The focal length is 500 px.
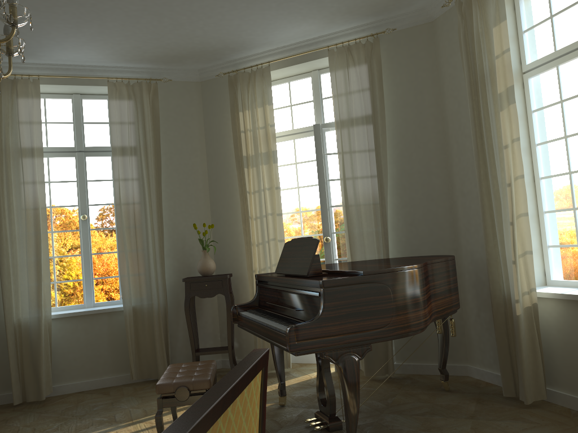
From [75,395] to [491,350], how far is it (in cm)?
421

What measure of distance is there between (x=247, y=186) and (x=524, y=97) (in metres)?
2.93

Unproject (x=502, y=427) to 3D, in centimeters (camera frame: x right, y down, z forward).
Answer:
(148, 147, 347)

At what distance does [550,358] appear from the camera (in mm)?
3882

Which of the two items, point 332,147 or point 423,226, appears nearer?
point 423,226

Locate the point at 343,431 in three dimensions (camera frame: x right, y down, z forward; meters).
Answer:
(0.40, 1.57, 3.65)

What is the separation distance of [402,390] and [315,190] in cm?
241

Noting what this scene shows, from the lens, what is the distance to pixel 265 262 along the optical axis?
18.2 feet

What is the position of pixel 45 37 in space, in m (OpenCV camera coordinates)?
(-2.37, -1.74, 4.87)

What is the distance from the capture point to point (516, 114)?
3.84 meters

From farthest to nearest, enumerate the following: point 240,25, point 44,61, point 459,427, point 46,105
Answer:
1. point 46,105
2. point 44,61
3. point 240,25
4. point 459,427

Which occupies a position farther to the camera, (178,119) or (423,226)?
(178,119)

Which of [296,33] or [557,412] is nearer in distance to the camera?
[557,412]

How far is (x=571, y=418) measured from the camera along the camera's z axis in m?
3.53

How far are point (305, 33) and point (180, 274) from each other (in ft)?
10.0

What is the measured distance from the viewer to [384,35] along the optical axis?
5.20 meters

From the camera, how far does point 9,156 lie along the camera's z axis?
207 inches

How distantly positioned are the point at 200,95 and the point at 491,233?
3.80 metres

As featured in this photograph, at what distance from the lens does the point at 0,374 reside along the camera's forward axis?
520cm

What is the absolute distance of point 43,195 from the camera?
532cm

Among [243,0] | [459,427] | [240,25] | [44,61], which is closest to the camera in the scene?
[459,427]

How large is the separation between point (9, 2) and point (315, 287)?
218cm

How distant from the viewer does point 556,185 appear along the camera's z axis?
4.12 meters
